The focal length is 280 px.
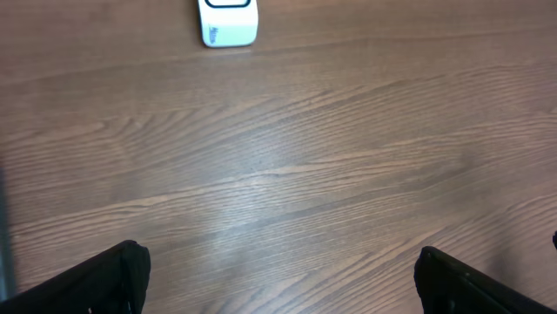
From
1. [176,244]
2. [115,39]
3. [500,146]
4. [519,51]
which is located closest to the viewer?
[176,244]

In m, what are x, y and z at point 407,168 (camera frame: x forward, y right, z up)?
(0.506, 0.229, -0.019)

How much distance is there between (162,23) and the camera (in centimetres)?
47.1

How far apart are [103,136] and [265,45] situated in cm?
30.3

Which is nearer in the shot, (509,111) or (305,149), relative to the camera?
(305,149)

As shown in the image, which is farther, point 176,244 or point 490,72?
point 490,72

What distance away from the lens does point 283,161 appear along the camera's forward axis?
0.456 meters

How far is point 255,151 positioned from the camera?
450 millimetres

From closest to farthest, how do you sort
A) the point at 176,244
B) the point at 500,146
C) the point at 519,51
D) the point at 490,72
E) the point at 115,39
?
the point at 176,244 < the point at 115,39 < the point at 500,146 < the point at 490,72 < the point at 519,51

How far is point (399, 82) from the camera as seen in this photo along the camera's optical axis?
1.816 ft

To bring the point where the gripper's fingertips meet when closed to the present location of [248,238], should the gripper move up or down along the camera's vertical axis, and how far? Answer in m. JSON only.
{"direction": "down", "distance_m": 0.084}

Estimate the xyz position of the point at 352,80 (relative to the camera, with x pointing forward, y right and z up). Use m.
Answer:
(0.529, 0.137, 0.145)

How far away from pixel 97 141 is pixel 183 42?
209 millimetres

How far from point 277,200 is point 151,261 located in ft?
0.633

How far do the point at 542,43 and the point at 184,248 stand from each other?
922 mm

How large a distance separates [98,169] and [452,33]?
741mm

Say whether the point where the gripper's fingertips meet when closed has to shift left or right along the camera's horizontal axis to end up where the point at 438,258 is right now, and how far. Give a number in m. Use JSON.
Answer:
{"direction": "right", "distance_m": 0.048}

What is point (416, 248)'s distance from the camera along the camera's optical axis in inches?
18.50

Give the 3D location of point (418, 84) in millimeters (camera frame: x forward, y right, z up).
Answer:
(563, 277, 148)

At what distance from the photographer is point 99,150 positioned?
0.398 meters

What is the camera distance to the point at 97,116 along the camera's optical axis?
1.344ft

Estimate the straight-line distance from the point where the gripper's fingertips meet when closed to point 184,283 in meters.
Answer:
0.340

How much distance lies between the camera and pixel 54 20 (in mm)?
433

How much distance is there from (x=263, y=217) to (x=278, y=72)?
9.85 inches

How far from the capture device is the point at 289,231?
1.410ft

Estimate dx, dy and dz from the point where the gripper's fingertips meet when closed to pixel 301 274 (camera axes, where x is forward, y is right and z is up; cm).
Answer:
(32.2, 3.3, -13.8)

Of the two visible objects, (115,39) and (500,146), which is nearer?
(115,39)
